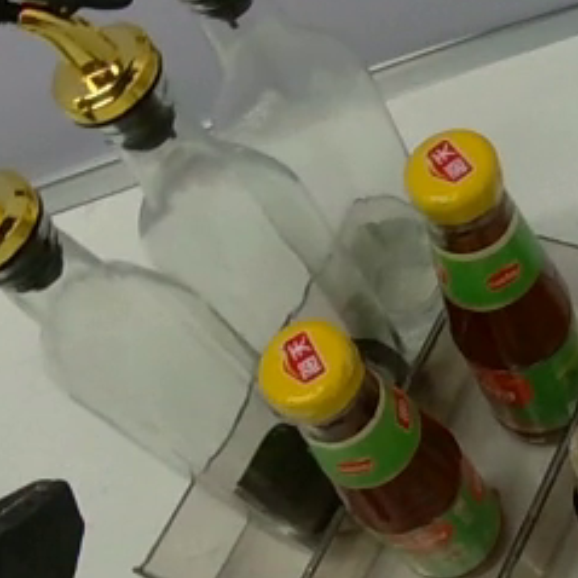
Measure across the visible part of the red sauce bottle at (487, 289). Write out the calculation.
Physical span: about 4.2 cm
Opposite edges: (448, 310), (547, 258)
Span in the image = sqrt((547 - 448)^2 + (310 - 258)^2) = 112 px
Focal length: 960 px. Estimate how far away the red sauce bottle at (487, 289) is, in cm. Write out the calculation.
Distance = focal length * physical span / span in the image = 960 * 4.2 / 112 = 36.0 cm
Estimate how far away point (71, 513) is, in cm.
14.8
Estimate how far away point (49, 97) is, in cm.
62.1
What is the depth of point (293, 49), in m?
0.348
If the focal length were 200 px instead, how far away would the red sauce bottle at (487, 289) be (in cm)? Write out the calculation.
Distance = focal length * physical span / span in the image = 200 * 4.2 / 112 = 7.5 cm
